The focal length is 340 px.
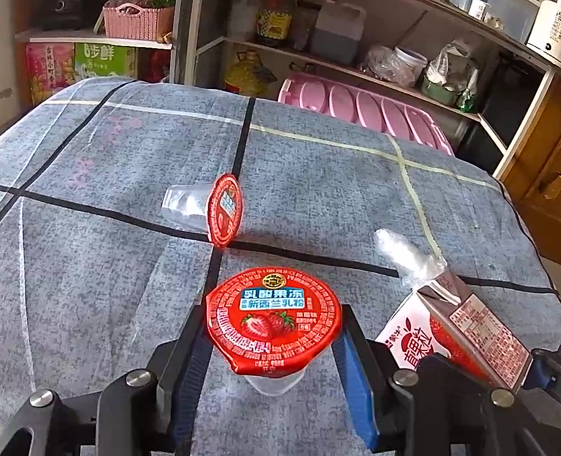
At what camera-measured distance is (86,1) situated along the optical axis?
0.80 meters

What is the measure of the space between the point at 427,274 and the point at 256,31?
109.5 centimetres

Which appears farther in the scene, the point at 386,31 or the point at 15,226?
the point at 386,31

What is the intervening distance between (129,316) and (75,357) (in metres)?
0.04

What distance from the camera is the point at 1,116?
901 mm

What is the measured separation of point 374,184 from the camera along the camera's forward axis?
1.006ft

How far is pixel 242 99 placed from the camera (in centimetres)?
36.0

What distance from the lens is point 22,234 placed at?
177mm

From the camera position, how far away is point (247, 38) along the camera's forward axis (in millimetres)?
1032

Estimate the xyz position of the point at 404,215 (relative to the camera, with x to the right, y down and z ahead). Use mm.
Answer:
(109, -11, 282)

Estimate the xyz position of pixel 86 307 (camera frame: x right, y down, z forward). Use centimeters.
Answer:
(-10.6, 4.4, 15.9)

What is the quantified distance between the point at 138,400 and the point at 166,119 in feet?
0.97

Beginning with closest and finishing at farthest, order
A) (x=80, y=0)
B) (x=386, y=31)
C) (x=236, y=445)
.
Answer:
(x=236, y=445) → (x=80, y=0) → (x=386, y=31)

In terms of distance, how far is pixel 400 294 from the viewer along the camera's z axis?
219mm

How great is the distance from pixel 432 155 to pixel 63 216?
0.39m

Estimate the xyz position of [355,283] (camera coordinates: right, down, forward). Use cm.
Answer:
(4.9, 3.6, 21.7)

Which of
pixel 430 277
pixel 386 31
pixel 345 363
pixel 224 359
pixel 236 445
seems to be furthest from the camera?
pixel 386 31

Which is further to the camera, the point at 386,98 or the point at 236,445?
the point at 386,98

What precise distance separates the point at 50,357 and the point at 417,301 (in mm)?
183

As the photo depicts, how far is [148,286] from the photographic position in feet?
0.59

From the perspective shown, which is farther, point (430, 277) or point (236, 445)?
point (430, 277)

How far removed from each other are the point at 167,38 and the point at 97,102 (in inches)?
24.44

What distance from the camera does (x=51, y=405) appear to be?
0.06 m
